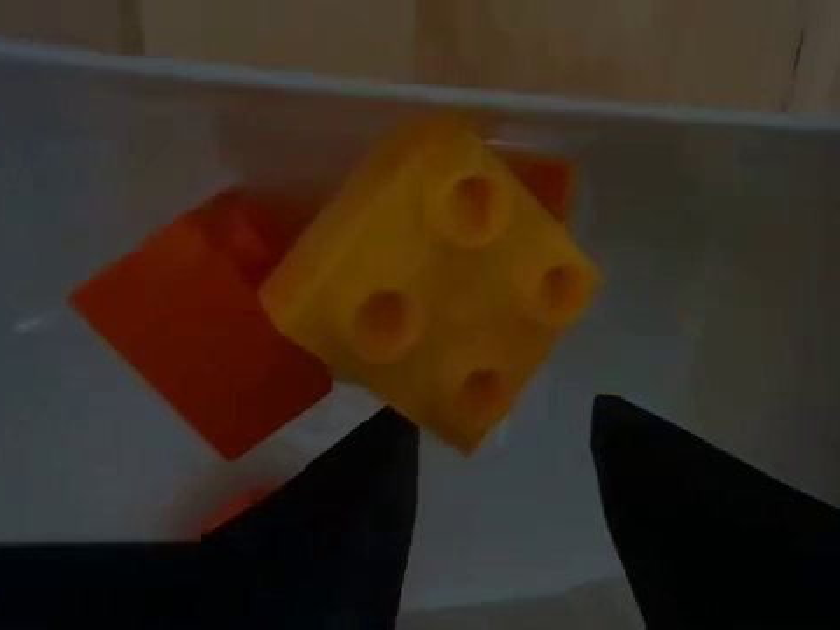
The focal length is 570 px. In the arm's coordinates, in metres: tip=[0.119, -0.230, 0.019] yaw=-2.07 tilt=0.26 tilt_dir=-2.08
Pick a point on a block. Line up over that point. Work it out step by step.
Block: pixel (431, 286)
Going straight down, the gripper lands at: (471, 364)
Gap right in the image ≈ -0.019 m
Gap up in the image ≈ 0.033 m
Image right, in the arm's axes = (cos(yaw), sin(yaw)) = (cos(-2.07), sin(-2.07)) = (-0.479, -0.878)
Image up, in the arm's axes = (-sin(yaw), cos(yaw)) = (0.878, -0.479)
Move = gap right × image right + gap up × image up = -0.019 × (-0.479, -0.878) + 0.033 × (0.878, -0.479) = (0.038, 0.001) m
New position = tip + move = (0.119, -0.230) + (0.038, 0.001) = (0.157, -0.229) m
Distance to move = √(0.038² + 0.001²) = 0.038 m
Lined up to begin with (within 0.02 m)? 0.038 ≥ 0.02, so no
